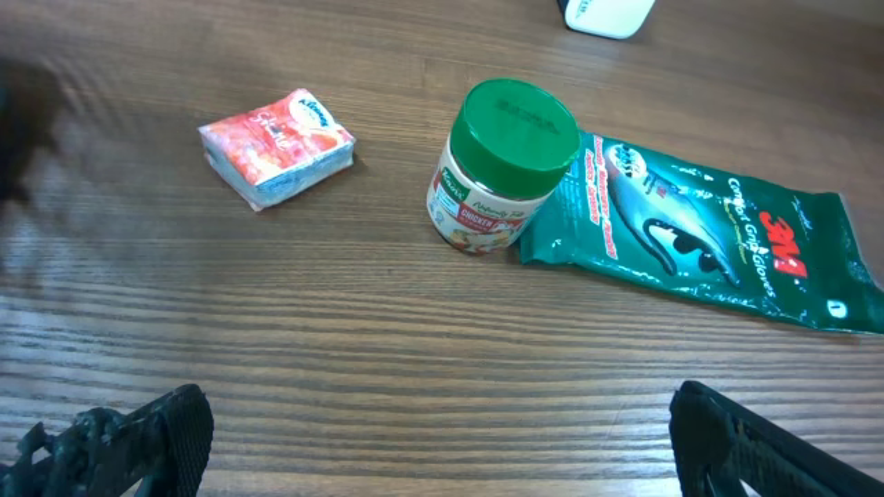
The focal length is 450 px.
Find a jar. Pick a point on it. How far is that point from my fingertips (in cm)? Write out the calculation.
Where the fingertips would meet: at (438, 408), depth ≈ 9.5 cm
Jar: at (507, 158), depth ≈ 21.6 cm
Forward = object depth - fingertip depth = 21.6 - 9.5 = 12.1 cm
Right of the fingertips ≈ 3.2 cm
Down from the fingertips ≈ -7.8 cm
Total distance = √(forward² + right² + down²) = √(12.1² + 3.2² + (-7.8)²) = 14.7 cm
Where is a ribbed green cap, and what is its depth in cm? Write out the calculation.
Position in the image: (514, 131)
Opposite edges: (461, 112), (569, 166)
Size in pixels = √((569 - 461)² + (166 - 112)²) = 121 px
Actual size ≈ 6.1 cm
Distance = focal length × actual size / size in pixels = 450 × 6.1 / 121 = 22.7 cm
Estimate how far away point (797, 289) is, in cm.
32.8
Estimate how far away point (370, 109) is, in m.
0.33
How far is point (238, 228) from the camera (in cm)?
25.2
